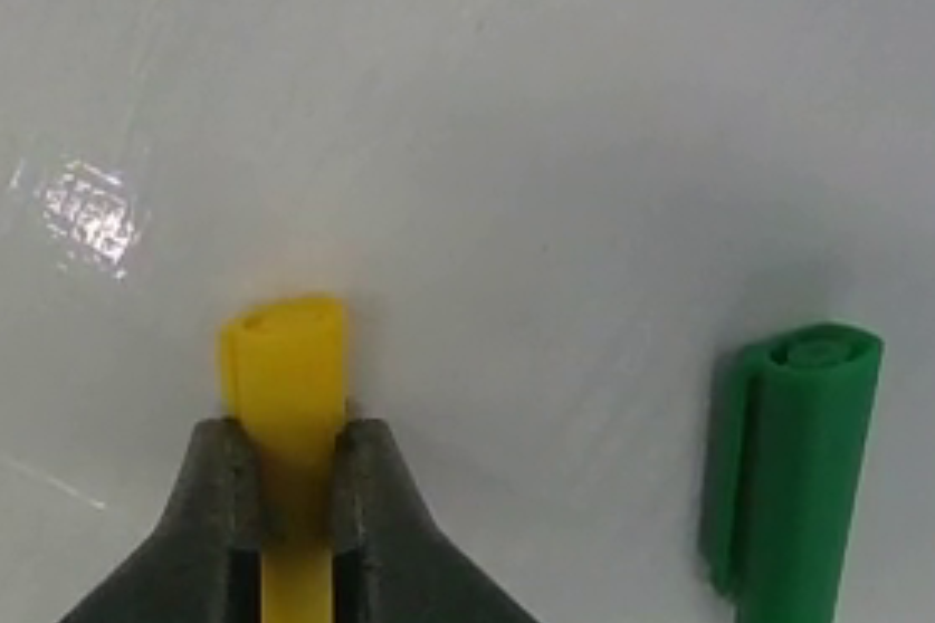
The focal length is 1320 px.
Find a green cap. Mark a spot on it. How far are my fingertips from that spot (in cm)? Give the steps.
Where the fingertips would meet: at (300, 449), depth ≈ 15.0 cm
Green cap: at (792, 487), depth ≈ 14.3 cm
Ahead = object depth - fingertip depth = 14.3 - 15.0 = -0.7 cm
Right of the fingertips ≈ 5.4 cm
Down from the fingertips ≈ 0.4 cm
Straight-line distance = √(ahead² + right² + down²) = √((-0.7)² + 5.4² + 0.4²) = 5.5 cm
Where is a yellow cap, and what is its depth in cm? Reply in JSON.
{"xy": [289, 366], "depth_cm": 13.9}
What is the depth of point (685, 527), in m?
0.155
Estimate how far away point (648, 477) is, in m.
0.153
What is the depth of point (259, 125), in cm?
13.5
